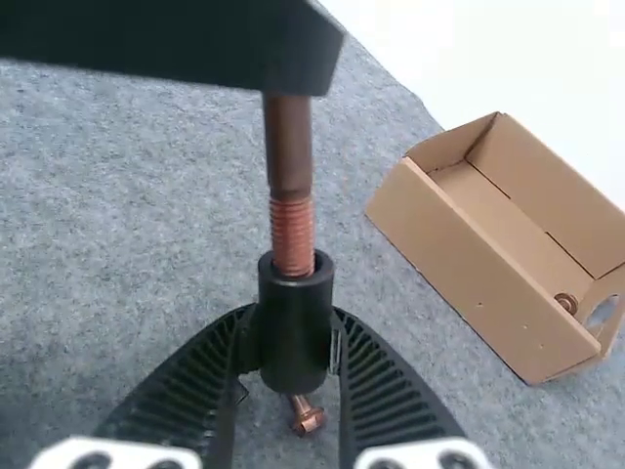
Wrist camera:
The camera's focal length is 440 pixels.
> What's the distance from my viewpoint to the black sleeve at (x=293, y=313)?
10.2 centimetres from the camera.
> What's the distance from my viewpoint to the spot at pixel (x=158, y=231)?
29.4 centimetres from the camera.
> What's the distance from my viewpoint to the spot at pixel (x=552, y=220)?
45.8 centimetres from the camera.
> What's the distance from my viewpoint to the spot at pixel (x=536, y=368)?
31.8 centimetres from the camera.
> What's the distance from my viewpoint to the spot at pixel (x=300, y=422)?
24.0 centimetres from the camera.
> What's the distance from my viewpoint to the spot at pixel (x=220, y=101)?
39.5 centimetres from the camera.
